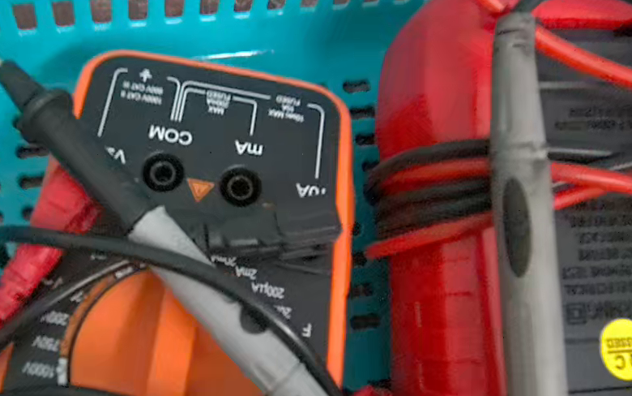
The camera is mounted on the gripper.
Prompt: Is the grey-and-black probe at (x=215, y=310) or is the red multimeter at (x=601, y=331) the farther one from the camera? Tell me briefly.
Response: The red multimeter, I'd say.

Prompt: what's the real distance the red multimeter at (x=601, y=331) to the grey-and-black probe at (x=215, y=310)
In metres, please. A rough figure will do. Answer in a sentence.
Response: That's roughly 0.09 metres.

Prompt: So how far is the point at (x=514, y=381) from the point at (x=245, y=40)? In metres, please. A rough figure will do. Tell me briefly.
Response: Best guess: 0.12 metres.

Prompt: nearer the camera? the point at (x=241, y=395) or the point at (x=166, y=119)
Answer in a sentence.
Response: The point at (x=241, y=395) sits closer.

